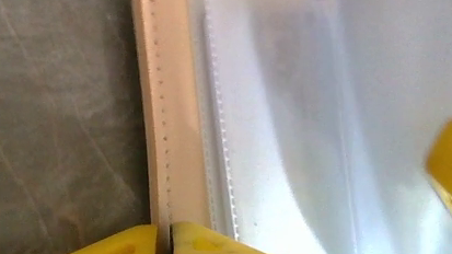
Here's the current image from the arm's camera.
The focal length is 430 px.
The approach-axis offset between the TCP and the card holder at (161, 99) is 1.6 centimetres.
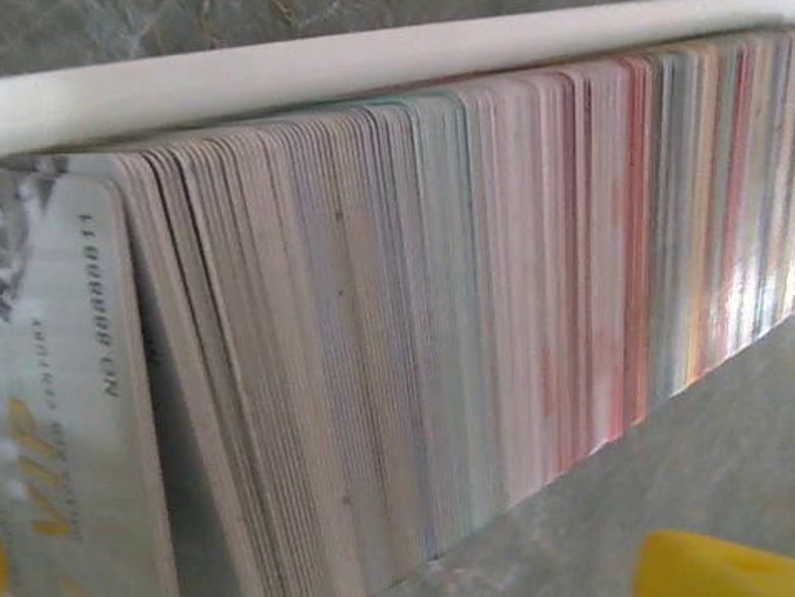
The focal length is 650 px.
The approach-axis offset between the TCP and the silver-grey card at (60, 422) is 0.8 centimetres.
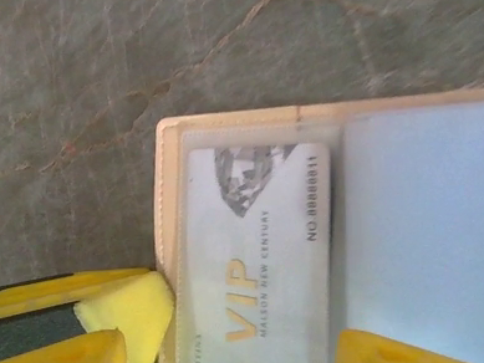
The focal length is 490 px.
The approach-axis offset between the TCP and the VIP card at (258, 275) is 5.3 centimetres.
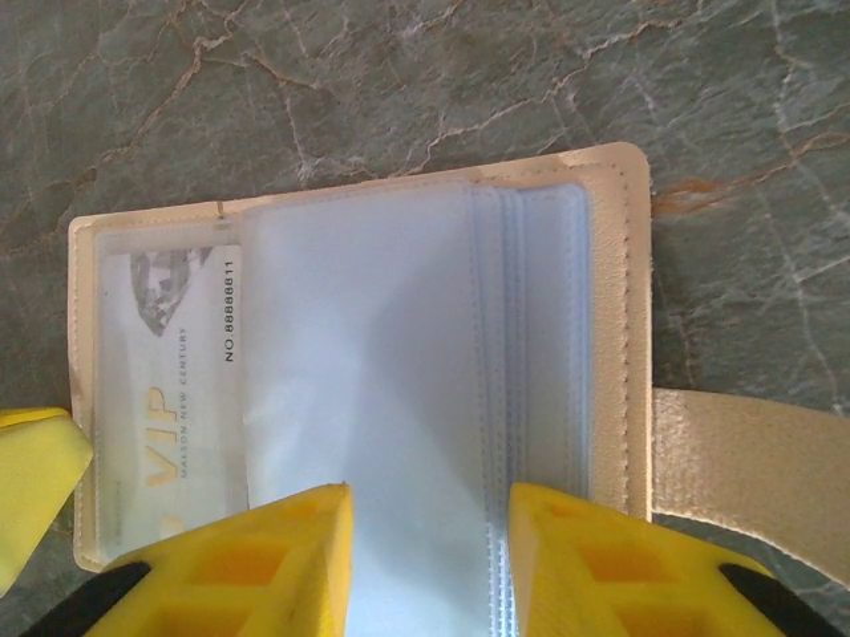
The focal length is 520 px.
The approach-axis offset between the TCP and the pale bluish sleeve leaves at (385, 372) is 1.9 centimetres.
